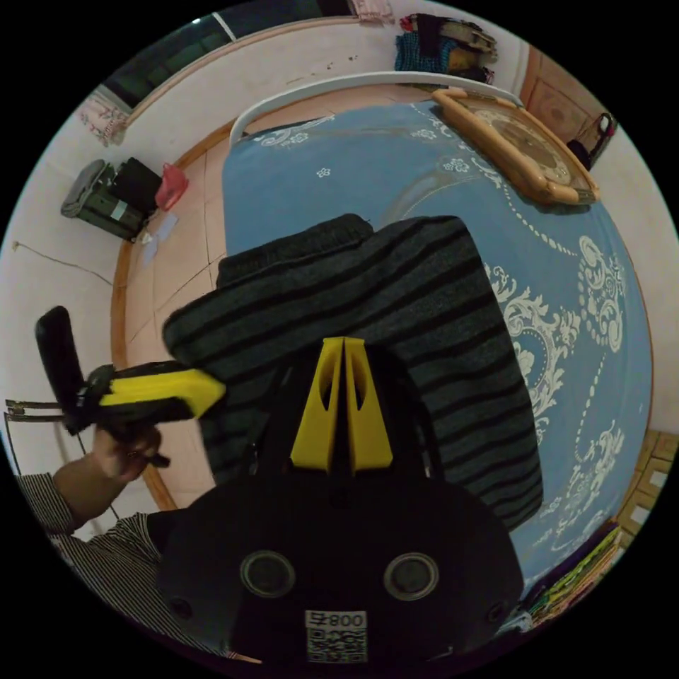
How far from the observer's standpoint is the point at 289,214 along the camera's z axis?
279mm

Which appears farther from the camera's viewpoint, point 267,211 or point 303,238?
point 267,211

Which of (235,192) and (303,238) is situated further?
(235,192)

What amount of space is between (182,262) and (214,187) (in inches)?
25.95

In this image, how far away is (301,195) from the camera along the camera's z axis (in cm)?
27.7

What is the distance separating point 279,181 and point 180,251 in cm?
139.3

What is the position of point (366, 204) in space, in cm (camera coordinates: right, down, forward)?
(3.8, -21.6, 25.9)

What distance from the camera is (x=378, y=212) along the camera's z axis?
10.07 inches

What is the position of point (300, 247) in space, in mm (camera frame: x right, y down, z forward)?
(-41, -98, 183)

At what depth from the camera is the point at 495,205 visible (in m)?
0.22

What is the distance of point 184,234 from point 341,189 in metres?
1.56

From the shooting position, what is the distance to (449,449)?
0.17 metres

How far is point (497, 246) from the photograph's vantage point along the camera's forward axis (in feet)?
0.73

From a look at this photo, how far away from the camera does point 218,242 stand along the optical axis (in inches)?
39.38

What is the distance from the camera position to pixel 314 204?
27.2 centimetres

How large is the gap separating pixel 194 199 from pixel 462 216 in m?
1.95

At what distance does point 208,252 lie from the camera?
101.3 cm

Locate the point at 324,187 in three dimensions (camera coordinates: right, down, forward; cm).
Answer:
(-2.9, -26.6, 27.1)

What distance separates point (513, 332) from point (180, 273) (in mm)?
1676

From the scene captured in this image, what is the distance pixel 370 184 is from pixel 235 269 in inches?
9.91
